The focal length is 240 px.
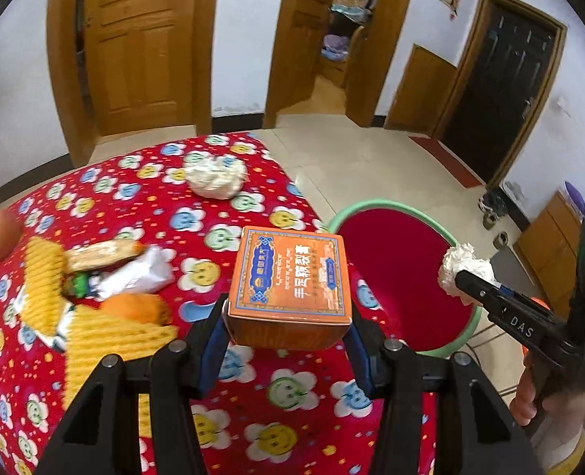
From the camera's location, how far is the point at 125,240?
17.5 centimetres

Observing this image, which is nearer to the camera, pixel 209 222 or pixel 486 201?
pixel 209 222

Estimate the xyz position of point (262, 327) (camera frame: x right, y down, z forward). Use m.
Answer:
(-0.012, 0.035, 0.091)

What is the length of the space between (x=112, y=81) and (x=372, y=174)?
1843 mm

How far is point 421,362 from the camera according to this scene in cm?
6.7

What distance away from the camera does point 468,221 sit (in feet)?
4.302

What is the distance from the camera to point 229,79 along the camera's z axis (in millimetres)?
1168

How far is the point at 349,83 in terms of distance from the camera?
189.6 cm

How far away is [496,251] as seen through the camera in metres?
1.182

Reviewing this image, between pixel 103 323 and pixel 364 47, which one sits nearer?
pixel 103 323

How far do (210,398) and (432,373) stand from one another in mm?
154

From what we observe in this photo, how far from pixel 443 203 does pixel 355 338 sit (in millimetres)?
1644

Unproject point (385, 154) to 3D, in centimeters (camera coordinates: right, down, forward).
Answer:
(69.0, -61.4, 162.8)

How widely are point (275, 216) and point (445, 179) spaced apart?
1878 millimetres

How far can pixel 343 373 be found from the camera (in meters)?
0.172

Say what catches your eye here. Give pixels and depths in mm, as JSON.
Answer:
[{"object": "silvery wrapper", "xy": [138, 272], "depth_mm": 169}, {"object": "orange fruit", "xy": [138, 307], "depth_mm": 145}]

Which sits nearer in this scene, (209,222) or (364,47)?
(209,222)

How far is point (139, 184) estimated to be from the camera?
0.272m
